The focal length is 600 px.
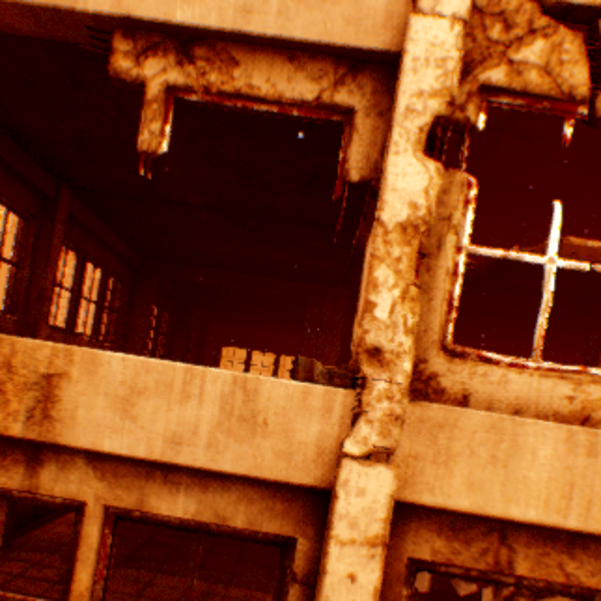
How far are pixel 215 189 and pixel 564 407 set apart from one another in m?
5.85

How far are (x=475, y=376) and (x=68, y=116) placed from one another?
17.5 feet

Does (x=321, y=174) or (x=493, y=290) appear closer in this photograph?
(x=321, y=174)

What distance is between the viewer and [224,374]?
158 inches

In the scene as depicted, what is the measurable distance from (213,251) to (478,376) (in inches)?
350

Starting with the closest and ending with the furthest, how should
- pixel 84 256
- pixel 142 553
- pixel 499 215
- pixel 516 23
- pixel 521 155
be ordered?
1. pixel 516 23
2. pixel 142 553
3. pixel 84 256
4. pixel 521 155
5. pixel 499 215

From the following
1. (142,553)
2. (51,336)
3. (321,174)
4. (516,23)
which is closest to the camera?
(516,23)

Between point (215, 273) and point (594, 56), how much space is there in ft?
34.5

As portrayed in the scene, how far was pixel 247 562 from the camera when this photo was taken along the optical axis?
9.81 m

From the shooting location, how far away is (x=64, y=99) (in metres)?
6.50

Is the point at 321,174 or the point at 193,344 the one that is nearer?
the point at 321,174

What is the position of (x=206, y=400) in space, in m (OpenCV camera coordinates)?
(-0.64, 0.69, 3.97)

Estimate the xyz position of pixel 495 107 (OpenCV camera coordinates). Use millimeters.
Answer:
(1383, -1339, 4561)

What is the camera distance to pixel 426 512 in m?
3.98

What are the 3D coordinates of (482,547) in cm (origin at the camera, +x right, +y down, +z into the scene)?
(124, 170, 394)

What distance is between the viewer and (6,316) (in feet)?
27.6

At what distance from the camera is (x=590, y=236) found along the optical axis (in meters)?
17.2

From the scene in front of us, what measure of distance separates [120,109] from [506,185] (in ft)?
35.2

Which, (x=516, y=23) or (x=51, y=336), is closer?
(x=516, y=23)

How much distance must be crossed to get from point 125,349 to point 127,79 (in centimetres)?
1023

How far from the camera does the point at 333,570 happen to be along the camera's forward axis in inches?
146

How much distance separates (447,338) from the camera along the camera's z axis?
167 inches

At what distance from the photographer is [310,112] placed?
452 cm
